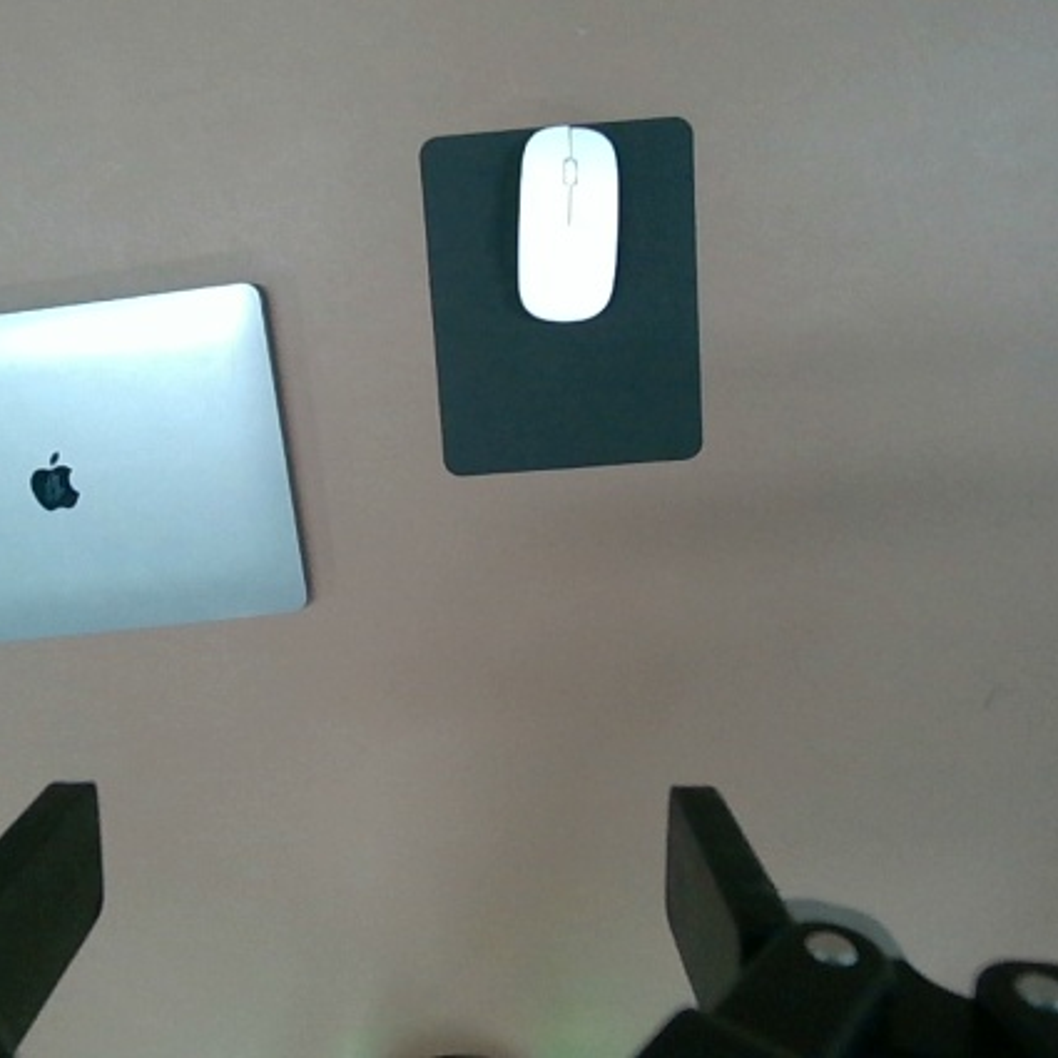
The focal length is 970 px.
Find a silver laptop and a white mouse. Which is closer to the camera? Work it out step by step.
Silver laptop: at (68, 471), depth ≈ 61.9 cm
White mouse: at (571, 163), depth ≈ 55.9 cm
Compare the depths: 55.9 < 61.9
Closer to the camera: white mouse
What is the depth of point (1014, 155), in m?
0.578
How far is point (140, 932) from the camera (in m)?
0.695
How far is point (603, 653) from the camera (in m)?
0.646
